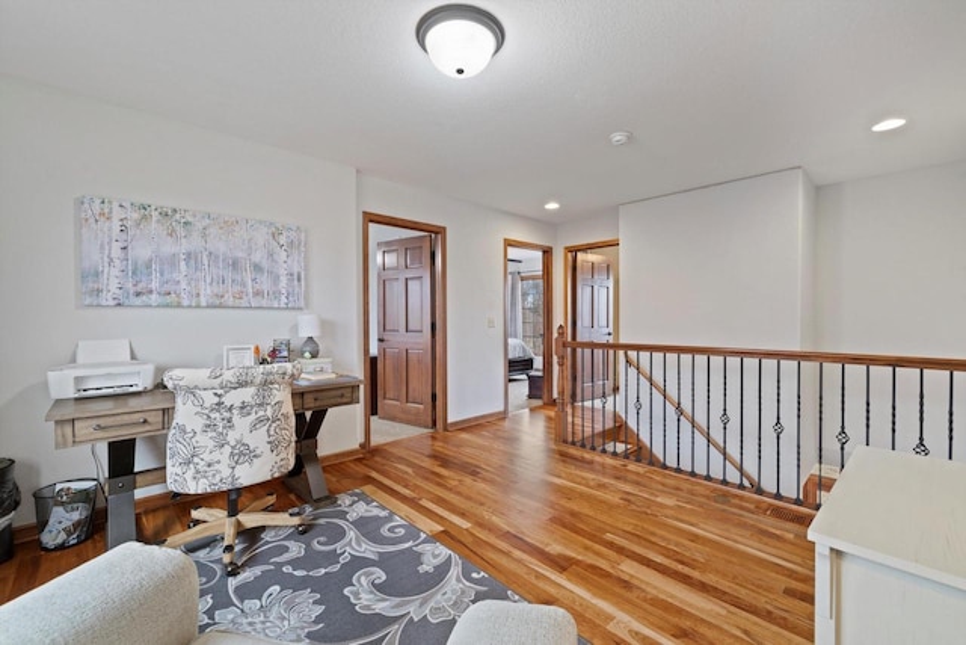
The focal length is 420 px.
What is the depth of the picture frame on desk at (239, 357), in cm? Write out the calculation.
Edge pixels: (222, 356), (256, 356)
True size ≈ 23.2 cm
Apparent size = 256 − 222 = 34 px
Distance = focal length × true size ÷ apparent size = 420 × 23.2 ÷ 34 = 286.6 cm
